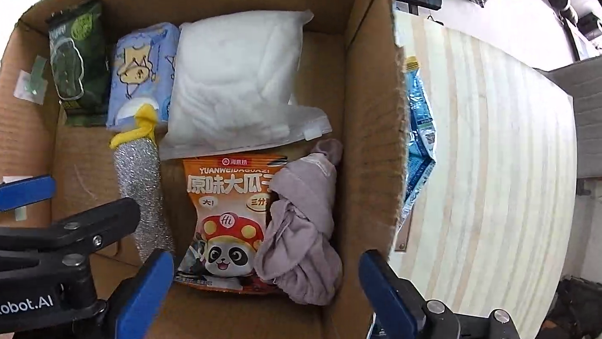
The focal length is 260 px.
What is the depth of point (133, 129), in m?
0.18
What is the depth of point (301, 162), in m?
0.17
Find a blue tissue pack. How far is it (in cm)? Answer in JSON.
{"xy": [139, 75], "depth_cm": 19.1}
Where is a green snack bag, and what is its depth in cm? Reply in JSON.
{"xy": [74, 62], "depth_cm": 16.9}
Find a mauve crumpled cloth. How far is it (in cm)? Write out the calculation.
Position in the image: (304, 232)
Opposite edges: (297, 159), (298, 303)
Size in the image = √((298 − 297)² + (303 − 159)²) = 144 px
Real size ≈ 9.6 cm
Distance from the camera = focal length × real size ÷ size in the image = 260 × 9.6 ÷ 144 = 17.3 cm
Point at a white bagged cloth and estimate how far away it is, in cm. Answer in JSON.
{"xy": [237, 79], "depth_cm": 15.8}
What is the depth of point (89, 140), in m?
0.23
